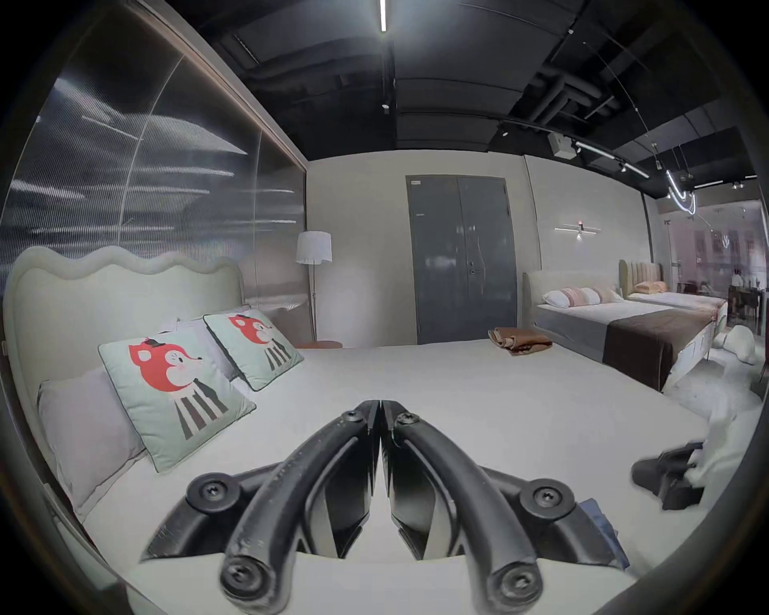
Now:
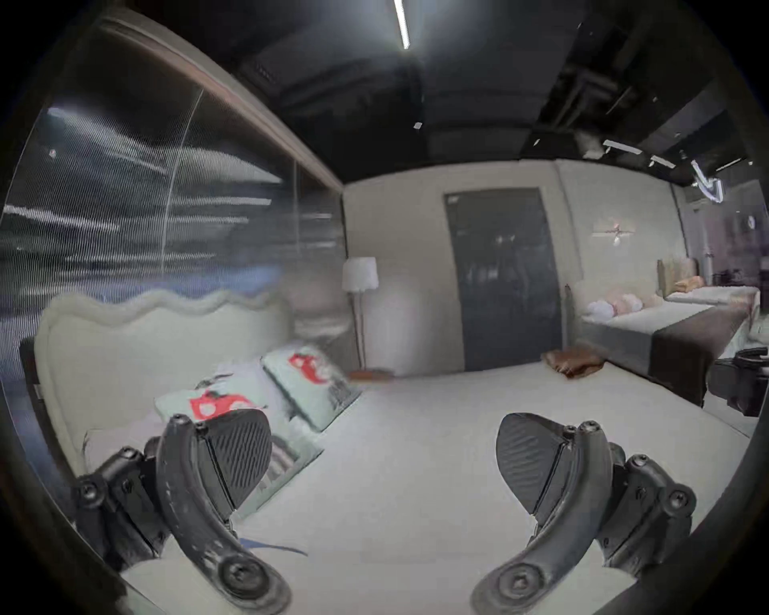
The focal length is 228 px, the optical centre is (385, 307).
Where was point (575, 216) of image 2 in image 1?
[538, 209]
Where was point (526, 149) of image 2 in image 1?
[494, 141]
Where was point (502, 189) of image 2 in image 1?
[466, 177]
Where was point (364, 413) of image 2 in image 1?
[301, 377]
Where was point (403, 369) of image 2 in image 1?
[354, 344]
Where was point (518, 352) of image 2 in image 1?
[471, 336]
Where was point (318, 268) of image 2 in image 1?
[274, 241]
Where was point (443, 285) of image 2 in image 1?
[398, 266]
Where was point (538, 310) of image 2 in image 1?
[494, 296]
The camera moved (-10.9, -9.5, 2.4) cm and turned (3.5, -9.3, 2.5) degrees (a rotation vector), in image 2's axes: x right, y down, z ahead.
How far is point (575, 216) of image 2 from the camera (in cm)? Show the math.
Same point in image 1: (538, 209)
Lens distortion: too large to triangulate
Depth ≈ 234.9 cm
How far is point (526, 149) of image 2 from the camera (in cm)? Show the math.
Same point in image 1: (494, 141)
Lens distortion: too large to triangulate
Depth ≈ 246.7 cm
